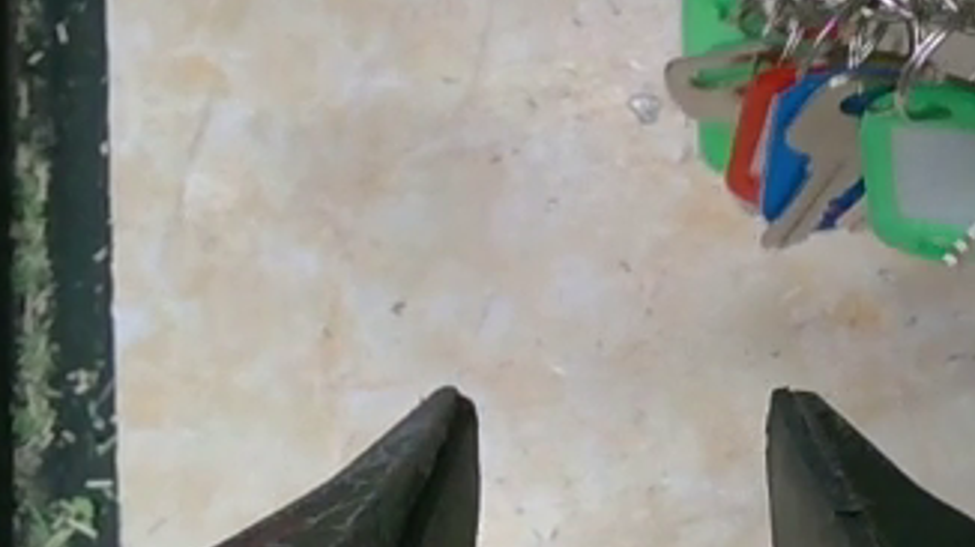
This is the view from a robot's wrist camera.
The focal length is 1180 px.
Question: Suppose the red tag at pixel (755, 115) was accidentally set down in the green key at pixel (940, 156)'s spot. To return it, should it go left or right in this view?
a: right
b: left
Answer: b

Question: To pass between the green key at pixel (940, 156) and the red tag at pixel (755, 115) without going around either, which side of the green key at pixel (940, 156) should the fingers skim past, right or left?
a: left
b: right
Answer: a

